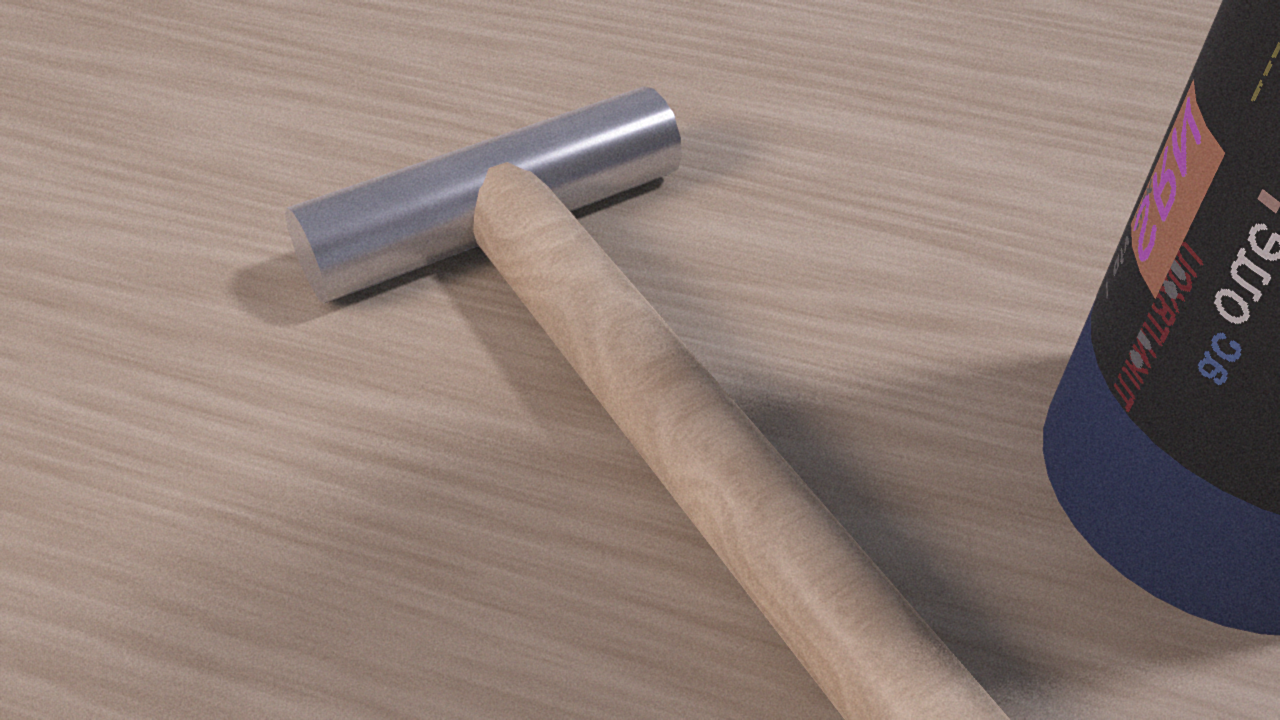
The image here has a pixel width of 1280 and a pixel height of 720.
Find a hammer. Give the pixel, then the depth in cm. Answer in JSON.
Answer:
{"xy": [647, 382], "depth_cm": 27.8}

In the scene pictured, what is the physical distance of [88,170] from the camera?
36.1cm

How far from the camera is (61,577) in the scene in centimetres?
26.7

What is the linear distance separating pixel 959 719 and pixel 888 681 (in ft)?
0.047

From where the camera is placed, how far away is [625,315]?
291 mm

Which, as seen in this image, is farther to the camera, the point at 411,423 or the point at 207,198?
the point at 207,198

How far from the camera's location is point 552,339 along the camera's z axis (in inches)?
12.10

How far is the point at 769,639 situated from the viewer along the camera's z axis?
26.1 cm

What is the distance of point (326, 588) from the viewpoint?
267 millimetres

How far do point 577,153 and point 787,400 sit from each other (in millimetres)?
92

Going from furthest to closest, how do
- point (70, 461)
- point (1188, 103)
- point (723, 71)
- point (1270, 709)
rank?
point (723, 71), point (70, 461), point (1270, 709), point (1188, 103)

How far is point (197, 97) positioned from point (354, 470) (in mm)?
165

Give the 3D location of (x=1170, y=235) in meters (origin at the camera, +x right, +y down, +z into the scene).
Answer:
(0.101, -0.024, 0.231)

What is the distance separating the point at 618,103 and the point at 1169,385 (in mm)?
173

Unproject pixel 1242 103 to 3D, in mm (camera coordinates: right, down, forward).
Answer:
(103, -44, 206)

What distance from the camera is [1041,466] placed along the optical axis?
295mm

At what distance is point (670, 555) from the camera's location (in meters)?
0.275

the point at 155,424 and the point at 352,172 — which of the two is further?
the point at 352,172
